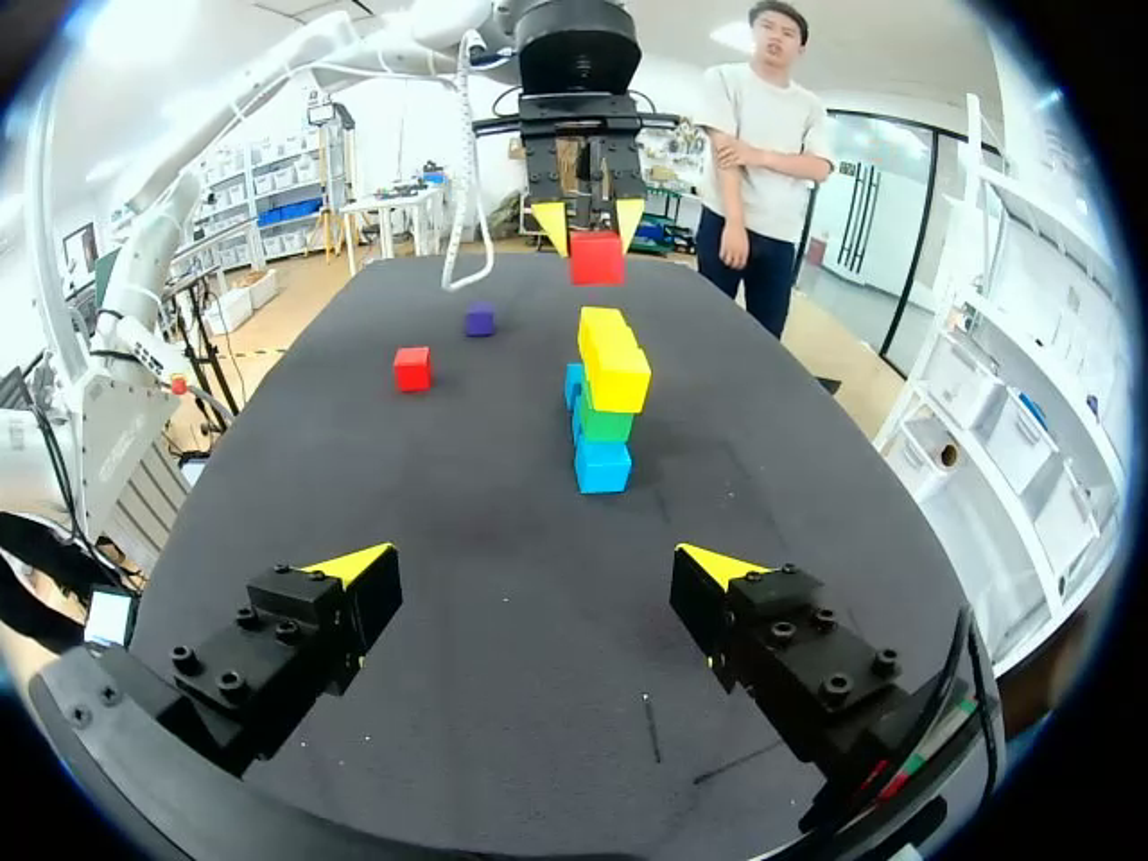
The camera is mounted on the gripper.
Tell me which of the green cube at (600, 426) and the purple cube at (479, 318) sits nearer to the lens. I'd say the green cube.
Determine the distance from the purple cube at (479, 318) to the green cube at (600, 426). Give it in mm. My estimate is 234 mm.
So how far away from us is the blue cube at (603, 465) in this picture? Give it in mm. Roughly 241 mm.
